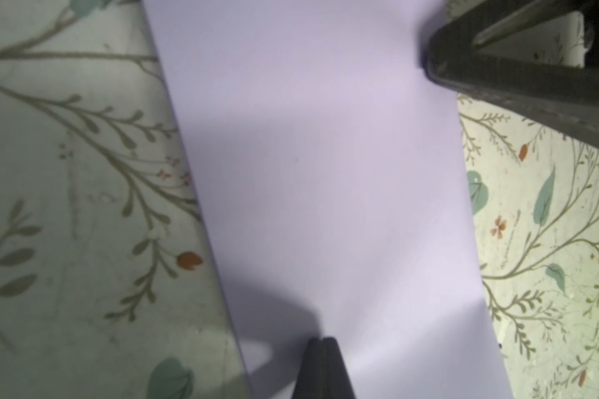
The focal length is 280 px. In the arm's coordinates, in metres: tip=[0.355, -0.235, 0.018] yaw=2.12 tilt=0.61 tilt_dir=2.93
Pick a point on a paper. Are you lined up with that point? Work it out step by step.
Paper: pixel (321, 133)
Spot straight below the gripper: (318, 348)
Offset right in the image: about 0.000 m
Offset up in the image: about 0.068 m
Image right, in the arm's axes = (cos(yaw), sin(yaw)) = (cos(2.12), sin(2.12)) = (-0.522, 0.853)
Image up, in the arm's axes = (-sin(yaw), cos(yaw)) = (-0.853, -0.522)
Move = offset right * image right + offset up * image up = 0.000 * (-0.522, 0.853) + 0.068 * (-0.853, -0.522) = (-0.058, -0.035) m
Target = tip + move = (0.355, -0.235) + (-0.058, -0.035) = (0.297, -0.270) m
Distance to move = sqrt((-0.058)^2 + (-0.035)^2) = 0.068 m
Lined up (within 0.02 m)? 0.068 >= 0.02, so no
